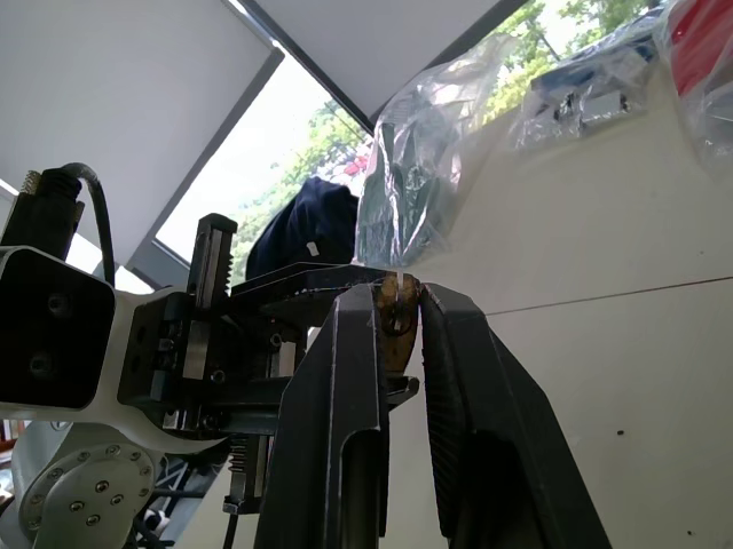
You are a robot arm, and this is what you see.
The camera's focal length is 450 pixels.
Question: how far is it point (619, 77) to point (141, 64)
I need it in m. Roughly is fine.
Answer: 0.90 metres.

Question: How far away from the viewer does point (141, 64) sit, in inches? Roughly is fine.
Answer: 36 inches.

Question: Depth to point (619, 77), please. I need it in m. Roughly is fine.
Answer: 0.39 metres.

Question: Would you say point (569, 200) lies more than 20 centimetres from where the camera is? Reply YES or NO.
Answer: YES.

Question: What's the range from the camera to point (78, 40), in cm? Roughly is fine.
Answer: 90 centimetres.

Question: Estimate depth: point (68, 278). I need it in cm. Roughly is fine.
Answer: 14 centimetres.

